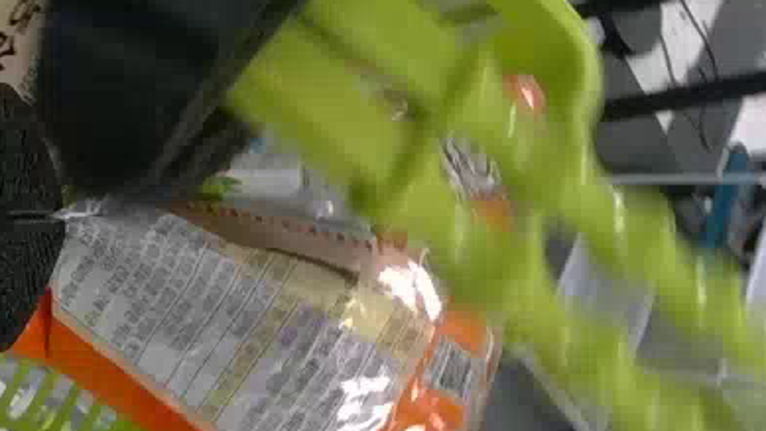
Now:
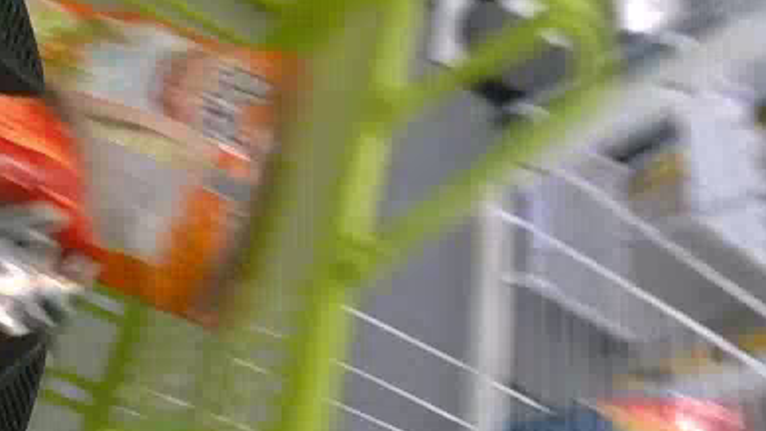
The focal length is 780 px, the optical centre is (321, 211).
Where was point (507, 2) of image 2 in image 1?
[632, 65]
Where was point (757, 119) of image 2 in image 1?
out of view
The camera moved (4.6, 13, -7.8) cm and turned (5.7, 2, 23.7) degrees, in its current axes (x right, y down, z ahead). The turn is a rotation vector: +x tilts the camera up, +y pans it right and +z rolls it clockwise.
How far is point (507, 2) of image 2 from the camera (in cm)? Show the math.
Match in image 1: (632, 65)
Lens distortion: small
Corrected for the turn = (632, 65) rotated by (-5.7, -2, -23.7) degrees = (529, 40)
Disparity in y = 40 - 2 = 38 px
Pixels from centre = 40 - 211 = -171 px
Depth = (focal length * move down - pixels from centre * move ahead) / disparity = (780 * 13 - (-171) * (-7.8)) / 38 = (10140 - 1333.8) / 38 = 8806.2 / 38 = 231.7 cm
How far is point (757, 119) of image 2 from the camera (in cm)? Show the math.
Match in image 1: out of view, so can't triangulate
Depth by eye ≈ 193.7 cm
